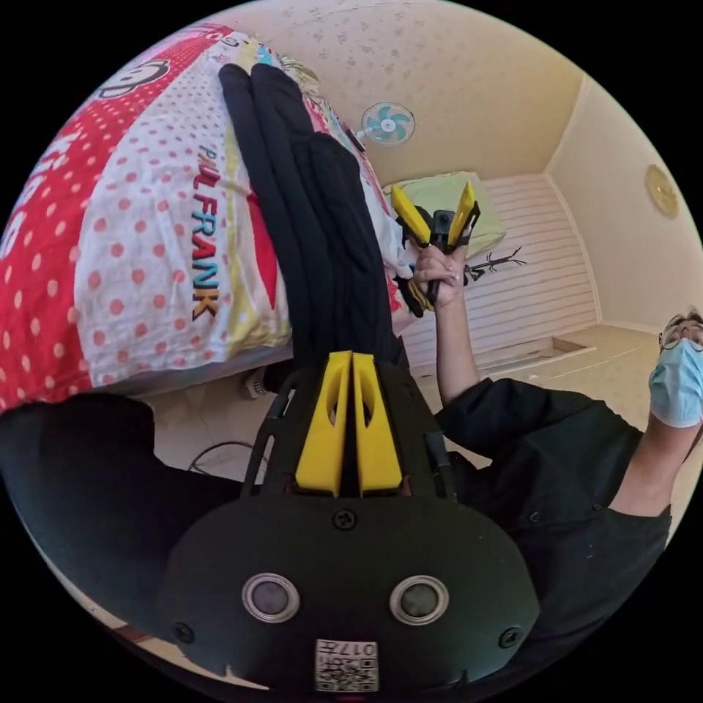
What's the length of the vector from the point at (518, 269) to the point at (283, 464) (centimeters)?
282.4 cm.

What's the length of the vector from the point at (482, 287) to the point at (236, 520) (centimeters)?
264.6 cm.

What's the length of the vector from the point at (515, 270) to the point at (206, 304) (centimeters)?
279.7 cm.

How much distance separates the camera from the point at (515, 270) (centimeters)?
183.7 cm.

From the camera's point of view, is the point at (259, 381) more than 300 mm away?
Yes.

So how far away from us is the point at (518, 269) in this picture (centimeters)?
182.3 cm.

